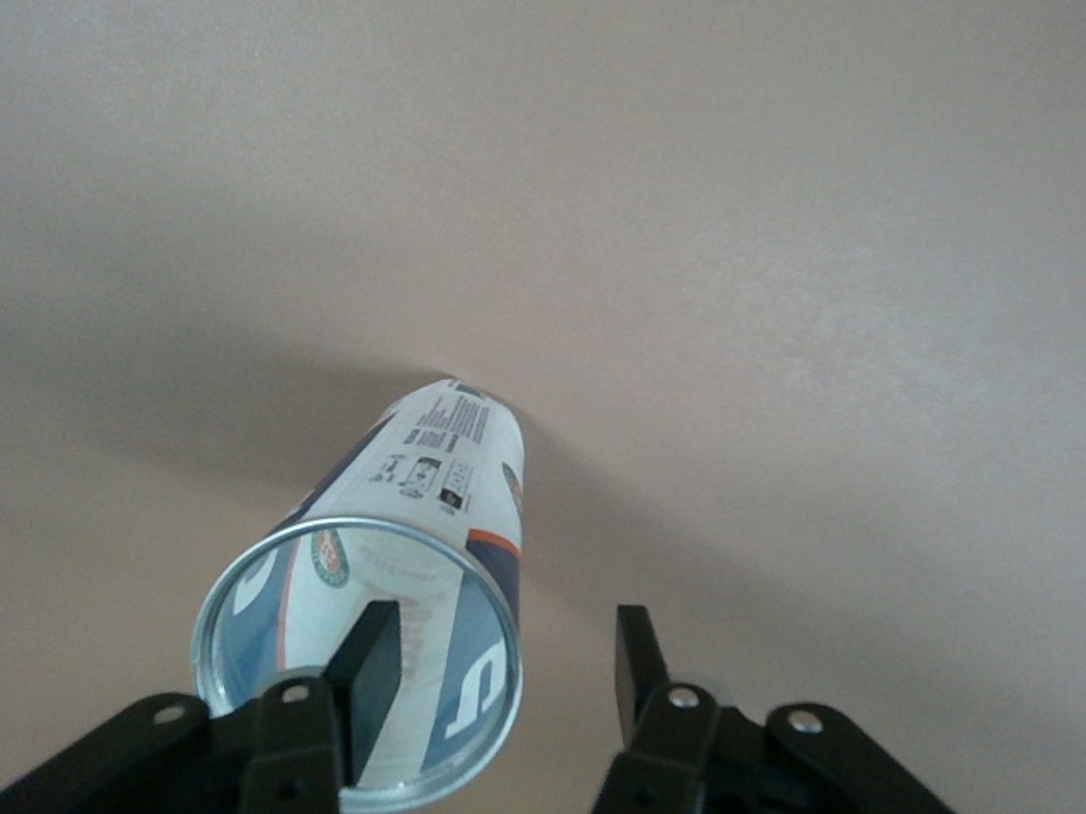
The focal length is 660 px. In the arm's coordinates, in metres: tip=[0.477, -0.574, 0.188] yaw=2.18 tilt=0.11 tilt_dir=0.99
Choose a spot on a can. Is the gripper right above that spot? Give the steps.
Can: pixel (413, 524)
Going straight down, the gripper lands at: (507, 662)
Error right in the image ≈ -0.019 m
Error up in the image ≈ 0.043 m
Image right, in the arm's axes = (cos(yaw), sin(yaw)) = (cos(2.18), sin(2.18)) = (-0.572, 0.820)
Image up, in the arm's axes = (-sin(yaw), cos(yaw)) = (-0.820, -0.572)
Move = error right × image right + error up × image up = -0.019 × (-0.572, 0.820) + 0.043 × (-0.820, -0.572) = (-0.024, -0.040) m
New position = tip + move = (0.477, -0.574) + (-0.024, -0.040) = (0.453, -0.614) m
Distance to move = √((-0.024)² + (-0.040)²) = 0.047 m
Lined up (within 0.02 m)? 0.047 ≥ 0.02, so no
